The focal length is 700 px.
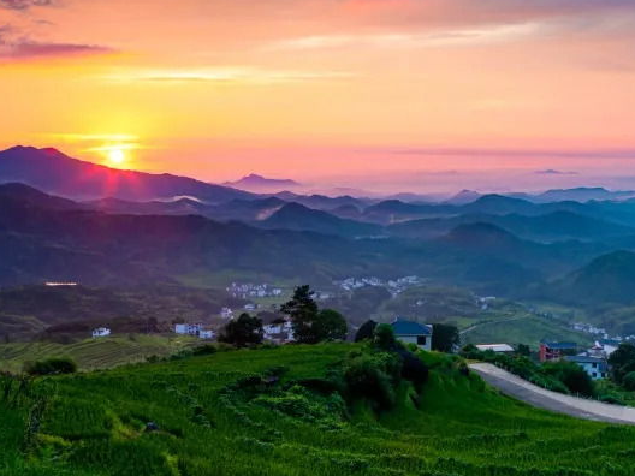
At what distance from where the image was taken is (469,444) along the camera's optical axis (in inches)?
843

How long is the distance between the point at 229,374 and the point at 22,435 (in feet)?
37.9

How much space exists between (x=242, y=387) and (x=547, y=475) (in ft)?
42.6

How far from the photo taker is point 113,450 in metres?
16.9

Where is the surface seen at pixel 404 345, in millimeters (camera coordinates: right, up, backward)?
(4775, -5811, -38008)

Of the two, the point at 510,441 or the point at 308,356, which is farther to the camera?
the point at 308,356

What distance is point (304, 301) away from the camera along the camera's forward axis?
170 feet

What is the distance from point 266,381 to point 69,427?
33.0 feet

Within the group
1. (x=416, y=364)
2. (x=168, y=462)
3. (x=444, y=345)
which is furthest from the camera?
(x=444, y=345)

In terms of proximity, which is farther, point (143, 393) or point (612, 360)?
point (612, 360)

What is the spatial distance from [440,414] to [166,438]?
45.5 ft

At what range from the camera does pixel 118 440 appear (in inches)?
681

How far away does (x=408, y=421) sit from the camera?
88.3 ft

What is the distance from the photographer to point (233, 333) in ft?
166

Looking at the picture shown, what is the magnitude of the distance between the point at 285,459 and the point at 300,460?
41 centimetres

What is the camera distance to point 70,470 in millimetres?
15586

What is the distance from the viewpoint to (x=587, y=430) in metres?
22.9

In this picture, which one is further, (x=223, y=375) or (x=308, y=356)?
(x=308, y=356)

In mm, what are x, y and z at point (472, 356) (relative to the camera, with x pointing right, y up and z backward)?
(11495, -8812, -51710)

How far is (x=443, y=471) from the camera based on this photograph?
54.7 feet

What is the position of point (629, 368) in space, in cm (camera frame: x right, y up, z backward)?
(3369, -1428, -7365)

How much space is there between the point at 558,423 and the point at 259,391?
1119 cm

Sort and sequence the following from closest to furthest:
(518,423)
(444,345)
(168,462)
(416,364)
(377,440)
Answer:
(168,462)
(377,440)
(518,423)
(416,364)
(444,345)
